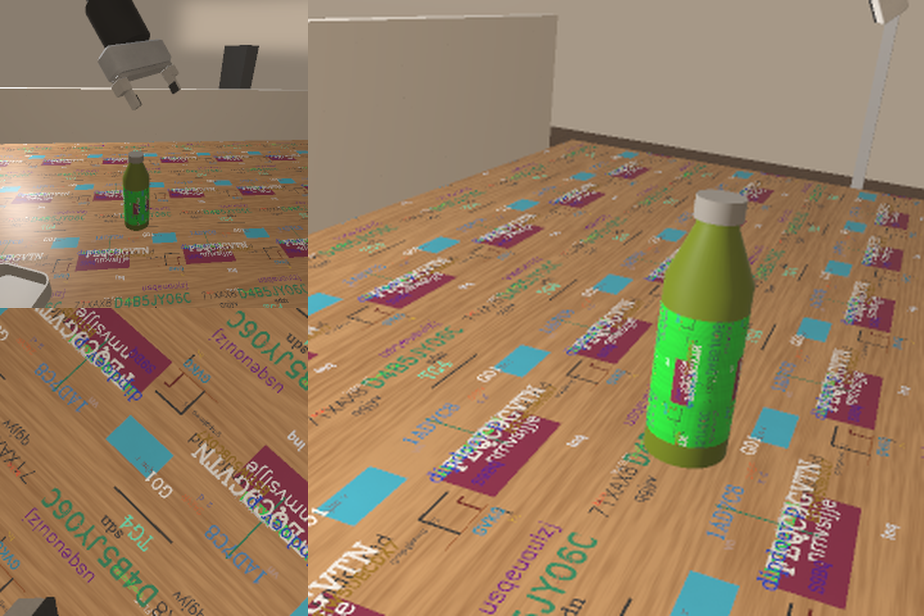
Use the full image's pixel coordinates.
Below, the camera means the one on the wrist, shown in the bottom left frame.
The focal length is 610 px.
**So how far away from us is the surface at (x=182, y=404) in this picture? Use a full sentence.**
From where the picture was taken, the surface at (x=182, y=404) is about 479 mm away.

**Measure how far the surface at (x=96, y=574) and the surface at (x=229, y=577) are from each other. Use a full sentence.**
As the crow flies, the surface at (x=96, y=574) to the surface at (x=229, y=577) is 97 mm.

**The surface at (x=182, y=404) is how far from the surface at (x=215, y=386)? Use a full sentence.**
The surface at (x=182, y=404) lies at a distance from the surface at (x=215, y=386) of about 28 mm.

